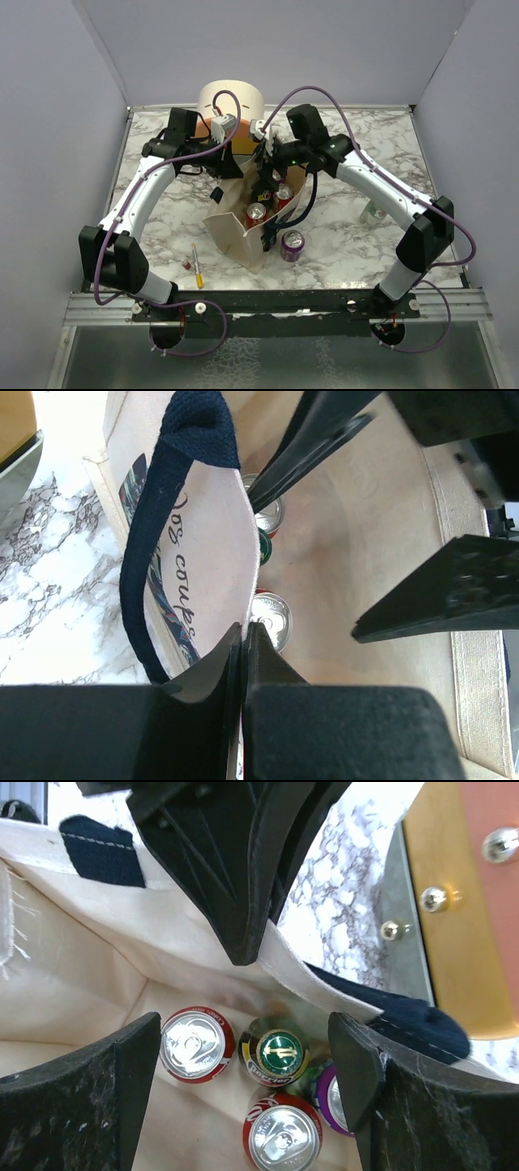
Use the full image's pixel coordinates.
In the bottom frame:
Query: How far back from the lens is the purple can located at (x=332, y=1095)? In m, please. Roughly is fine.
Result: About 0.25 metres.
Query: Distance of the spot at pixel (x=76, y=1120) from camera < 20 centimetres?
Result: Yes.
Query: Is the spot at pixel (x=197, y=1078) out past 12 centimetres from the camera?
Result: Yes.
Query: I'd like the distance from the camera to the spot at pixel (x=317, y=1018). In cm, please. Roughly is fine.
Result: About 30 centimetres.
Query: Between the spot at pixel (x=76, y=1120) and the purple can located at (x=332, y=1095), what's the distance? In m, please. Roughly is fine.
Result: About 0.21 metres.
